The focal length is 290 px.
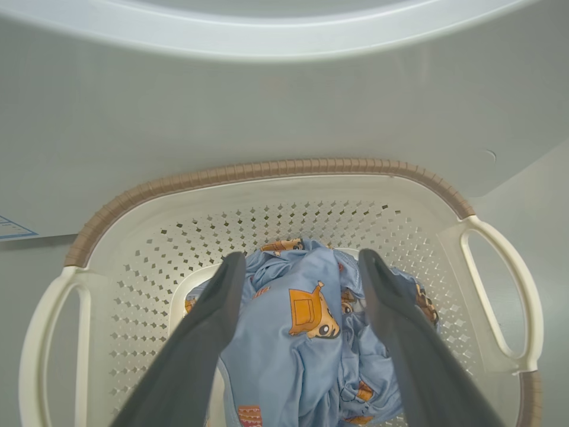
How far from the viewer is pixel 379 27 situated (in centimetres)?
15.0

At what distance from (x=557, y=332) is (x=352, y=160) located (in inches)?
13.87

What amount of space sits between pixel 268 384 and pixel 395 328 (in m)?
0.153

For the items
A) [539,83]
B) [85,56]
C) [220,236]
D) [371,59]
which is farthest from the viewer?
[220,236]

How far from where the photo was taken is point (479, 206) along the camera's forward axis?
0.392 meters

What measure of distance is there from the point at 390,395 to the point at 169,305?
0.677ft

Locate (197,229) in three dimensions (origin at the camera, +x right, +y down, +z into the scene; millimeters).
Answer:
(-73, 14, 247)

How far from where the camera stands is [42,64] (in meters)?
0.134

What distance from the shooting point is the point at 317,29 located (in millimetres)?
150

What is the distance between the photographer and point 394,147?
0.231 metres

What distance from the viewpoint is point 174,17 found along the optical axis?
0.446 ft

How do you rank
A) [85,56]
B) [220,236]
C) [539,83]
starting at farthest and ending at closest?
[220,236] → [539,83] → [85,56]

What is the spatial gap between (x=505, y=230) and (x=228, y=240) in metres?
0.371

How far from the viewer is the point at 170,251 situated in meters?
0.247

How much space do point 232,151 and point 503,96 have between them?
0.191 metres

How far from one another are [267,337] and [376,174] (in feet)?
0.492

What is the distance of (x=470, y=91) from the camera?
185 mm

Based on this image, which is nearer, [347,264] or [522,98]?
[522,98]

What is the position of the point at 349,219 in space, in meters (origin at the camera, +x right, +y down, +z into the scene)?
(0.062, 0.006, 0.278)

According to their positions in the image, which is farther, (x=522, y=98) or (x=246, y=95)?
(x=522, y=98)

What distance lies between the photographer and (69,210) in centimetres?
25.2

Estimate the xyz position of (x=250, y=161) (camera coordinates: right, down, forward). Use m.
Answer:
(-0.025, -0.038, 0.220)

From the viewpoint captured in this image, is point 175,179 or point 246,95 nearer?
point 246,95
